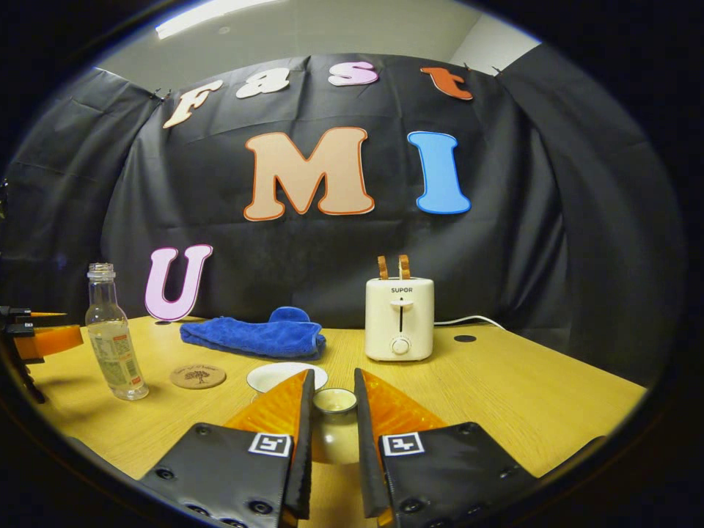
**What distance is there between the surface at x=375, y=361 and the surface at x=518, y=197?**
Approximately 65.8 cm

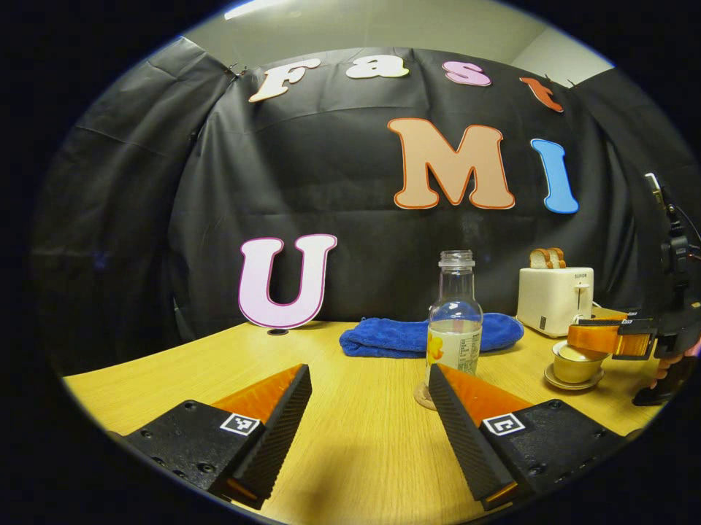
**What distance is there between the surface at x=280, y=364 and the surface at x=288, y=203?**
Approximately 48.7 cm

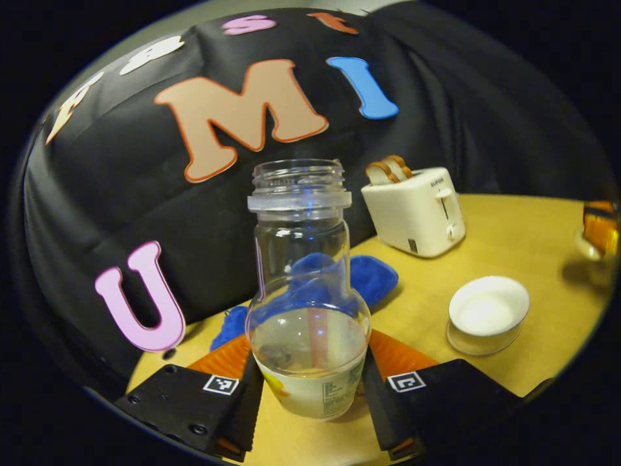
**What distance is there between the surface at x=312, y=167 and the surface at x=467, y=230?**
Approximately 47.7 cm

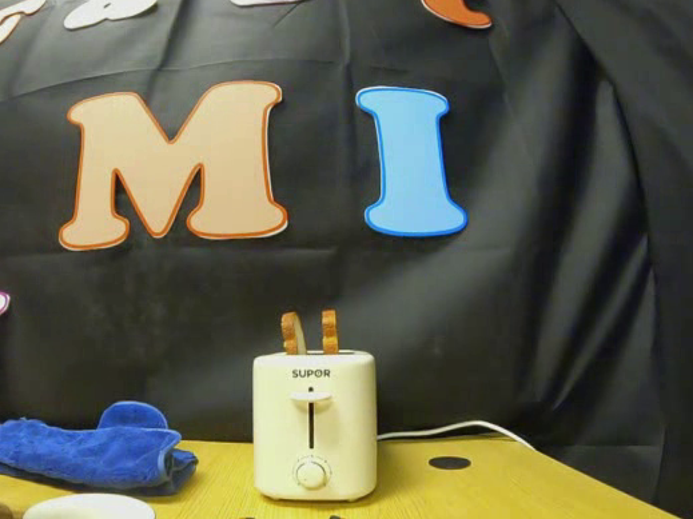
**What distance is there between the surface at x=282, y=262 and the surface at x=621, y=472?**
Approximately 69.7 cm

